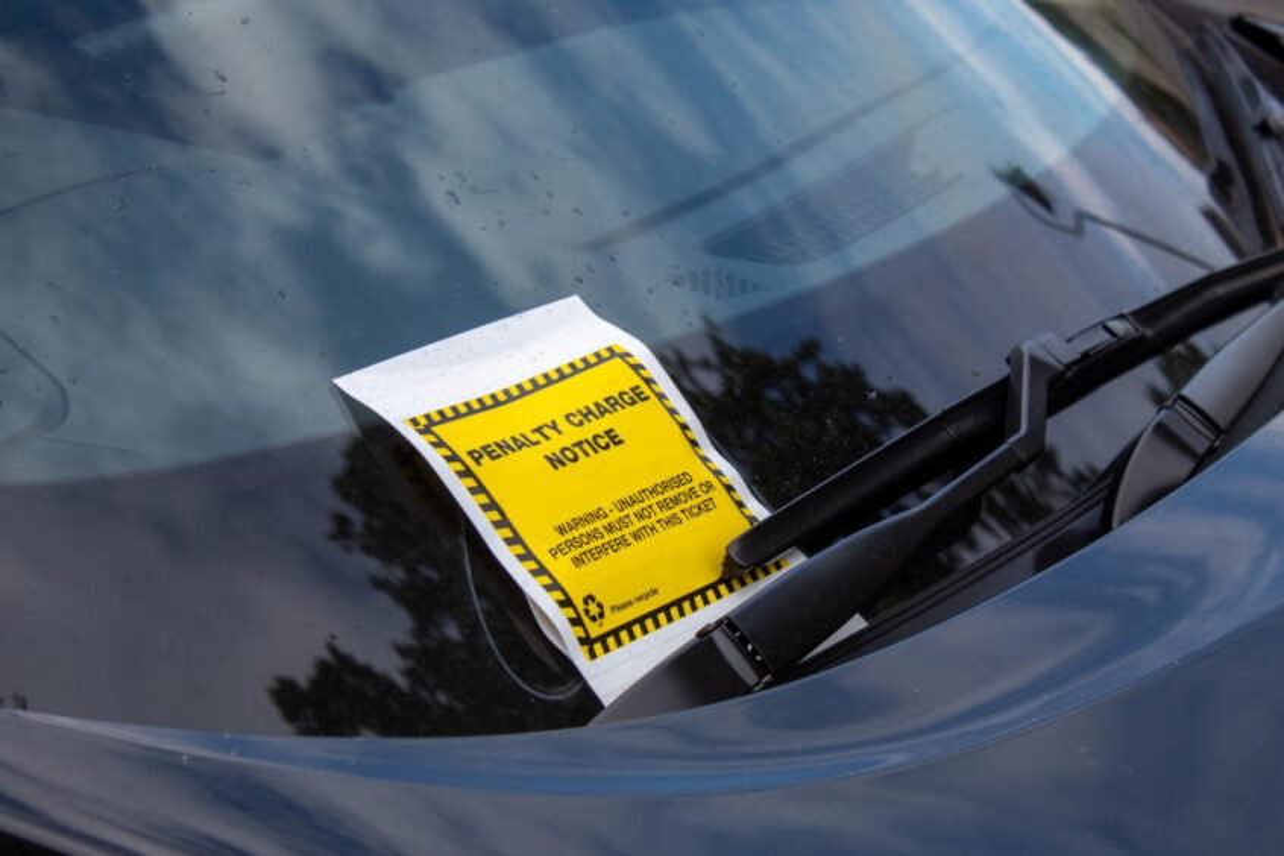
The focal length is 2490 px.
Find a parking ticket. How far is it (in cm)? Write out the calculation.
Position in the image: (577, 480)
Edge pixels: (450, 339), (704, 621)
Size in the image = sqrt((704 - 450)^2 + (621 - 339)^2) = 380 px
True size: about 16.0 cm
Distance from the camera = focal length * true size / size in the image = 2490 * 16.0 / 380 = 104.8 cm
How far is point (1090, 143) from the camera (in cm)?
137.0
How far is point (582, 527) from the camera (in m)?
1.030
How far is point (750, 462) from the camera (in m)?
1.090
